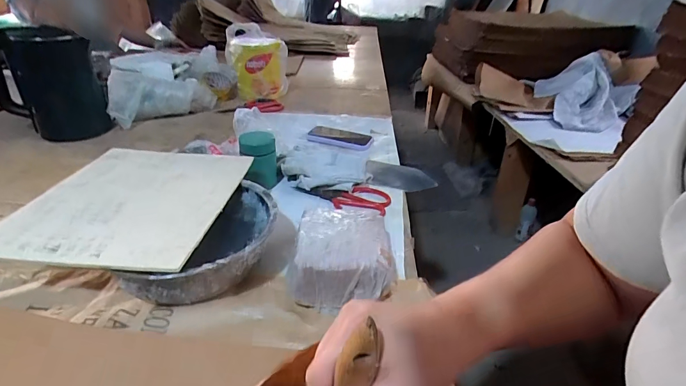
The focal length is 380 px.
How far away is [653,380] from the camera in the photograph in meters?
0.203

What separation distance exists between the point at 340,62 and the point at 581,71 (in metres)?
1.073

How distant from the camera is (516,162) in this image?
5.323 ft

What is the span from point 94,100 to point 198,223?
67.0 cm

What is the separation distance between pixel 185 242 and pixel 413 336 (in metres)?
0.282

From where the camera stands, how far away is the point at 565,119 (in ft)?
4.781

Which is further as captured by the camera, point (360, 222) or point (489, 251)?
point (489, 251)

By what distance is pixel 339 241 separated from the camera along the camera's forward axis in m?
0.469

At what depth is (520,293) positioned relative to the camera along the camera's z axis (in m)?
0.289

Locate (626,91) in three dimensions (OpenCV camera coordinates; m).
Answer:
(1.147, -0.413, 1.543)

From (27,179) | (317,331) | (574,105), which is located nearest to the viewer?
(317,331)

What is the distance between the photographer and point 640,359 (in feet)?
0.730

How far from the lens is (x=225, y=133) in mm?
957

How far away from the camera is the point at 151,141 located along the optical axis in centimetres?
93.3

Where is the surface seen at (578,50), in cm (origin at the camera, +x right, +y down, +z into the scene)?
(126.8, -76.7, 205.4)

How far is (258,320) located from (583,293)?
0.319 meters

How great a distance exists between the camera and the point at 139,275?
0.382 meters

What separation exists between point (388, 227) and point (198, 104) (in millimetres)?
740

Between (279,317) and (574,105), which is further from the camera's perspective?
(574,105)

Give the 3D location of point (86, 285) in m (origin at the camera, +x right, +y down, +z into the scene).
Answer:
(-0.315, 0.115, 0.469)

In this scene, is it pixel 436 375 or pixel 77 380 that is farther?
pixel 77 380

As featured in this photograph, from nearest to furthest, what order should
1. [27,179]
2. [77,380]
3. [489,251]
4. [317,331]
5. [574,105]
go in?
1. [77,380]
2. [317,331]
3. [27,179]
4. [574,105]
5. [489,251]

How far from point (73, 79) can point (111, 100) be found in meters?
0.084
